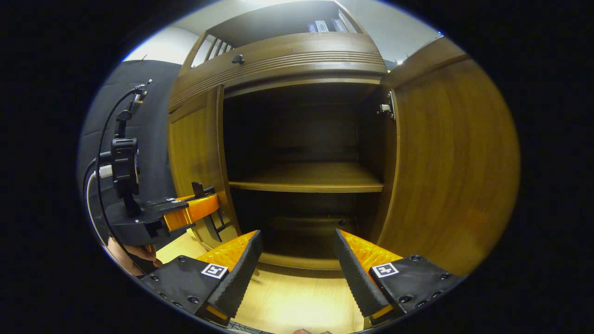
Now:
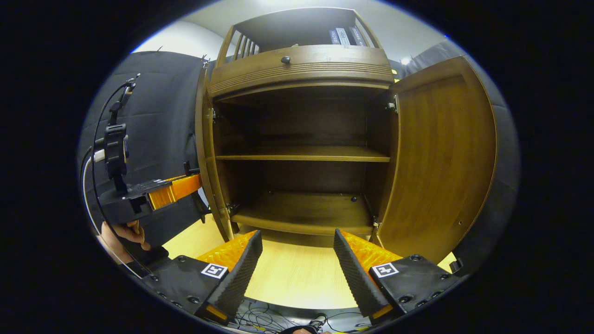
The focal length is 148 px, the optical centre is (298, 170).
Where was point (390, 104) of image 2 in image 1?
[384, 105]
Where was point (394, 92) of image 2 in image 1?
[387, 88]
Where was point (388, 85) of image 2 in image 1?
[379, 79]
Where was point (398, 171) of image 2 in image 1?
[393, 207]
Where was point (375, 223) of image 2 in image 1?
hidden
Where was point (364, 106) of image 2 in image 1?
[352, 112]
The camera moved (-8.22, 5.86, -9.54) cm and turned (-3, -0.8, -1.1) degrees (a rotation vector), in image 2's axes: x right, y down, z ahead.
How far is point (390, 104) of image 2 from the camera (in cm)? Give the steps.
In image 1: (384, 105)
Lens distortion: too large to triangulate
Estimated depth ≈ 27.4 cm
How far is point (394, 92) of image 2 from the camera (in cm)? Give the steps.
In image 1: (387, 88)
Lens distortion: too large to triangulate
Estimated depth ≈ 25.3 cm
